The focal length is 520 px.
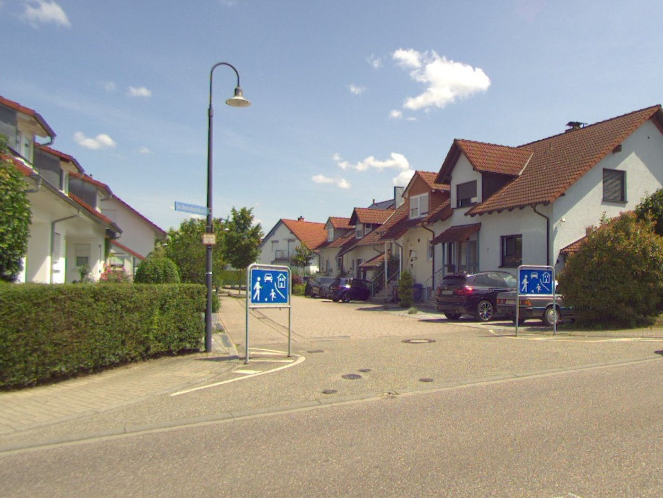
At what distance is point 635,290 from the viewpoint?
12.8 meters

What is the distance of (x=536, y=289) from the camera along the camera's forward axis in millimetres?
12564

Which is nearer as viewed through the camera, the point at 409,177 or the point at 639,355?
the point at 639,355

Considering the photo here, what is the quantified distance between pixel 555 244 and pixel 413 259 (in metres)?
12.4

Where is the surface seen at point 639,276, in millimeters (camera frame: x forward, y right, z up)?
(13072, 8133, -695)

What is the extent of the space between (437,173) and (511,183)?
439 centimetres

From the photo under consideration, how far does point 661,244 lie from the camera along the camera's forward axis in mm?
12832

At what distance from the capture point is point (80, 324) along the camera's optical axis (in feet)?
24.4

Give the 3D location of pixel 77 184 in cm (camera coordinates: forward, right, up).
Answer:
(2536, -1161, 286)

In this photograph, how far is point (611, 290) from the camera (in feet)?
42.3

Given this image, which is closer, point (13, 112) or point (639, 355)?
point (639, 355)

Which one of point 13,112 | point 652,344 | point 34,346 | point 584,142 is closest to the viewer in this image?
point 34,346

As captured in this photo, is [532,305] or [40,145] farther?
[40,145]

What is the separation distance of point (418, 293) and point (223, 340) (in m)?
19.9

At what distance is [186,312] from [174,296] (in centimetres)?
45

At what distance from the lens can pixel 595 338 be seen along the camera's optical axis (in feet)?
33.9

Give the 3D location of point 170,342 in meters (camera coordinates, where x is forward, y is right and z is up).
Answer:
(9.64, -2.85, -1.59)

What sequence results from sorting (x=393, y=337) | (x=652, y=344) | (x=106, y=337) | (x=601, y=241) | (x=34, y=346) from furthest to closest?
1. (x=601, y=241)
2. (x=393, y=337)
3. (x=652, y=344)
4. (x=106, y=337)
5. (x=34, y=346)

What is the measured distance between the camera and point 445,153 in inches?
992

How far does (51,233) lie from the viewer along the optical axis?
1824 centimetres

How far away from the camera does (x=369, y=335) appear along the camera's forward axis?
40.4 feet

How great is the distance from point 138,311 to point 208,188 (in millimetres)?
2760

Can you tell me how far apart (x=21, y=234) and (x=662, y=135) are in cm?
2427
